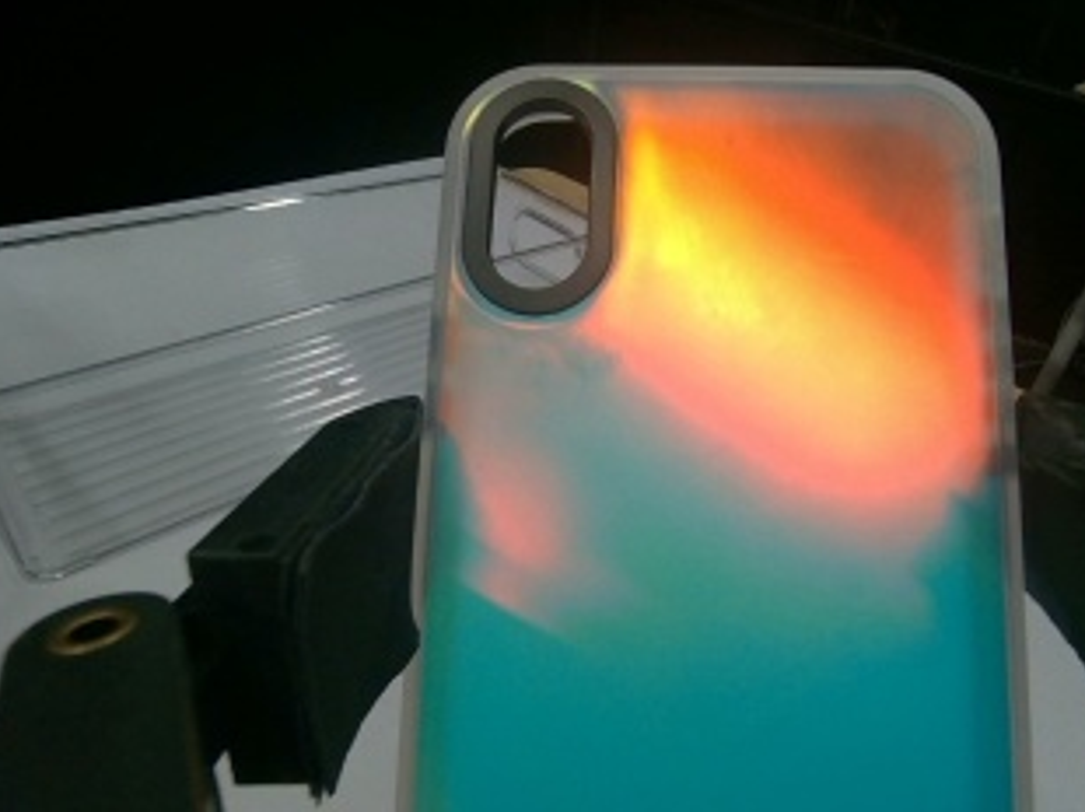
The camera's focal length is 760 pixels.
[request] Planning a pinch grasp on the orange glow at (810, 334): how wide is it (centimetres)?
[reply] 4.3 cm
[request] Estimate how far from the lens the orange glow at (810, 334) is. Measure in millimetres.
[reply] 88 mm
